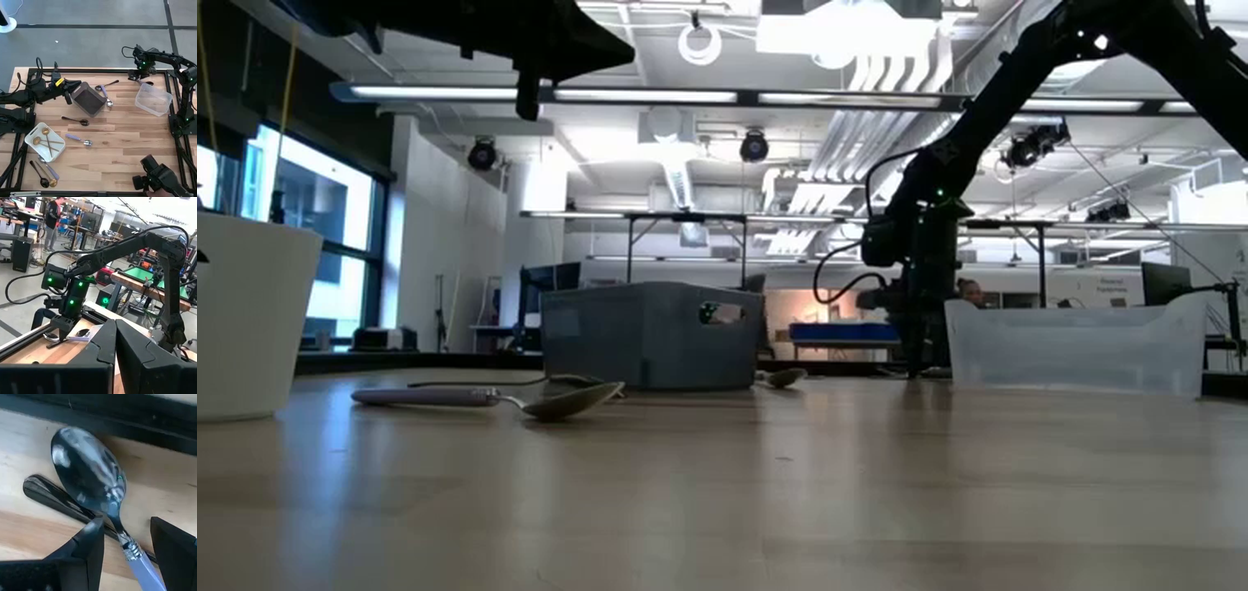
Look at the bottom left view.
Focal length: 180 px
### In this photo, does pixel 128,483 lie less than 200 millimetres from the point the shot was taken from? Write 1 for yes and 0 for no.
1

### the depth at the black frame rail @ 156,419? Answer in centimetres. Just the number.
7.6

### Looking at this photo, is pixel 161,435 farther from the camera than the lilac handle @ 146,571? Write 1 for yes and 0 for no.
0

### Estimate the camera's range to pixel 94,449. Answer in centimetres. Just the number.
9.1

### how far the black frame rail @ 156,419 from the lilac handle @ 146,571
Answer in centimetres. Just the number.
9.2

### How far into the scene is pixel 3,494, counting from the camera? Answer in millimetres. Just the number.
127

